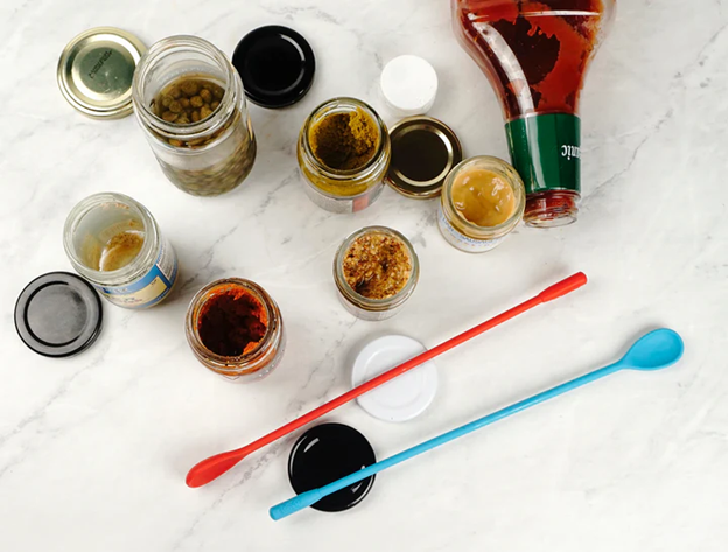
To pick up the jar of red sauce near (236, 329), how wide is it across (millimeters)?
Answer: 58 mm wide.
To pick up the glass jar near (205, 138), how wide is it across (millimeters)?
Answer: 61 mm wide.
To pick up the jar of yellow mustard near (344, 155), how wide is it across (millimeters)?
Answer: 57 mm wide.
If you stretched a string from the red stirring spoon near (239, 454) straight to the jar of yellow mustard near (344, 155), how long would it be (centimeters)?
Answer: approx 19.8 cm
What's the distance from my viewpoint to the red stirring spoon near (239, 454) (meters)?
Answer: Around 0.644 m.
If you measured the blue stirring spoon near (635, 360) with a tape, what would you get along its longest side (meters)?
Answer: About 0.294 m.
